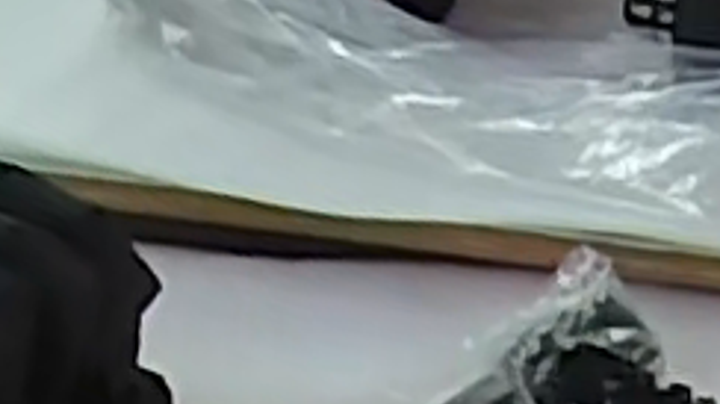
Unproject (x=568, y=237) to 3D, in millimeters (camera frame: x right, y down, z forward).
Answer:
(110, 19, 868)

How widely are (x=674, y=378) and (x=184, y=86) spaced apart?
1.454ft

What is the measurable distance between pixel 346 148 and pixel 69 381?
1.241 ft

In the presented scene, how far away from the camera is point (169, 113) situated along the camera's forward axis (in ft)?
3.398

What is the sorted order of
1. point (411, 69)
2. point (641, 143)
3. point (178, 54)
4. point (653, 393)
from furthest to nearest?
point (178, 54) → point (411, 69) → point (641, 143) → point (653, 393)

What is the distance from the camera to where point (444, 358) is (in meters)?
0.769

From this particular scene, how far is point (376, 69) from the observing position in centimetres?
95.4

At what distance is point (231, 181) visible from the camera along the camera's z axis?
1004 mm

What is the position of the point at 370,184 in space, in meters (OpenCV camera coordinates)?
(0.006, -0.010, 0.927)

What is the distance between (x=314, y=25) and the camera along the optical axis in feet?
3.285

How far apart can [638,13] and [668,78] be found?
29.9cm

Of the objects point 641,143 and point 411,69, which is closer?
point 641,143

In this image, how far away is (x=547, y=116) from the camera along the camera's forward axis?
88.0 cm

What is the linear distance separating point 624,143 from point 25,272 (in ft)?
1.203

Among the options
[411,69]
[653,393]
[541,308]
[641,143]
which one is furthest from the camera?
[411,69]

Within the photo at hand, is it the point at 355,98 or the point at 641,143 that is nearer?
the point at 641,143

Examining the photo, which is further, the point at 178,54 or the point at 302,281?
the point at 178,54

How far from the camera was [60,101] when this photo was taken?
124.8 centimetres

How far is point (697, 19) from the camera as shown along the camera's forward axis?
957 millimetres

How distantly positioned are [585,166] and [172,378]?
0.240 m

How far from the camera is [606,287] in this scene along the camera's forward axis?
0.767 metres

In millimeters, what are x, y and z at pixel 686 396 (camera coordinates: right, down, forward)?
(139, 83, 694)

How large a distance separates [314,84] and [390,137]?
71 mm
